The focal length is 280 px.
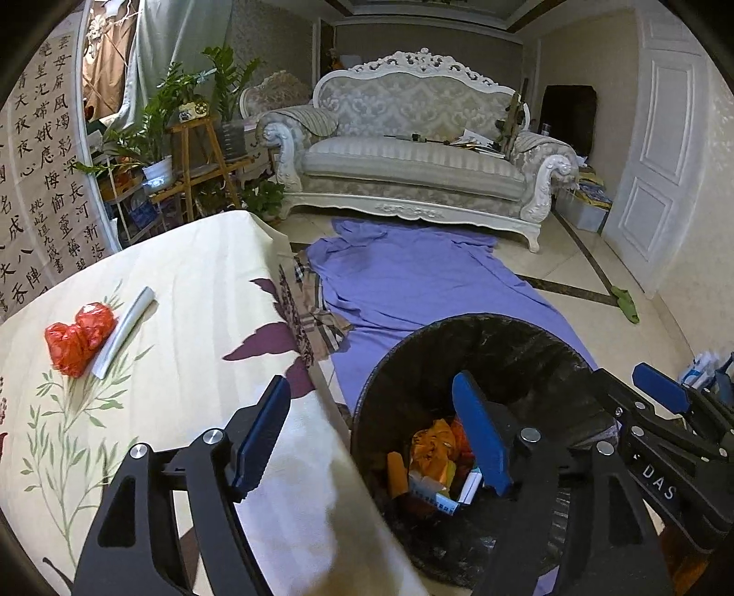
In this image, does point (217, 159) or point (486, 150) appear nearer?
point (217, 159)

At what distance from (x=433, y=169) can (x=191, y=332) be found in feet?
4.666

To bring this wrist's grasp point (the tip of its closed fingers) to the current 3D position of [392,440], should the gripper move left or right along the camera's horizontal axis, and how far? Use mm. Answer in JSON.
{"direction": "right", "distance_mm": 24}

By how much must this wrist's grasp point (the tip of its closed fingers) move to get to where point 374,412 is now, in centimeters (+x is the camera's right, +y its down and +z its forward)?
(0.3, 5.6, 10.5)

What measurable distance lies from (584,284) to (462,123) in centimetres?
134.5

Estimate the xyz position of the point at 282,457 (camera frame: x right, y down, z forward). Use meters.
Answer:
(-0.044, 0.074, 0.121)

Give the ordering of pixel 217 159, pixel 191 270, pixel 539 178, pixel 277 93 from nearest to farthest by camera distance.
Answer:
pixel 191 270 → pixel 217 159 → pixel 539 178 → pixel 277 93

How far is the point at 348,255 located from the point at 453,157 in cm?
77.2

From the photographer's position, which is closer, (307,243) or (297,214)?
(307,243)

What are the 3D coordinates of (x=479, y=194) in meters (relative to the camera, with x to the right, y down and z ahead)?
(0.588, -0.621, 1.364)

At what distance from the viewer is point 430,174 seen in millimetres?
1326

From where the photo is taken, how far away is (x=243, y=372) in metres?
0.155

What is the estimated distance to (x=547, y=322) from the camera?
1048 mm

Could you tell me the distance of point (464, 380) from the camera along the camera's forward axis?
0.350 ft

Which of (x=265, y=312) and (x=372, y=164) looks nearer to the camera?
(x=265, y=312)

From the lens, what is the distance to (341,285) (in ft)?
3.874

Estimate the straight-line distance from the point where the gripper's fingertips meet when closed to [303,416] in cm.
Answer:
4.2

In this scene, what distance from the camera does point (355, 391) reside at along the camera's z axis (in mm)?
826

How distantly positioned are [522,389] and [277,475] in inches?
12.07

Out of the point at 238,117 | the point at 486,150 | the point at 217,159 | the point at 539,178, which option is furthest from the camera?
the point at 486,150

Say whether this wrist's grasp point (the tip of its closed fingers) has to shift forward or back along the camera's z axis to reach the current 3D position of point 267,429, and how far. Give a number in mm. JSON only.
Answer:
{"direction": "back", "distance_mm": 43}

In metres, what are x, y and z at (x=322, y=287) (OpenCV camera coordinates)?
(-0.204, -0.088, 1.170)

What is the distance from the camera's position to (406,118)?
1.643m

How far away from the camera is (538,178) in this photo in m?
1.218

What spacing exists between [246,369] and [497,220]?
1596mm

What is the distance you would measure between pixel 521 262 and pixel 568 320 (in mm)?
453

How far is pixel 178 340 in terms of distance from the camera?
0.561 feet
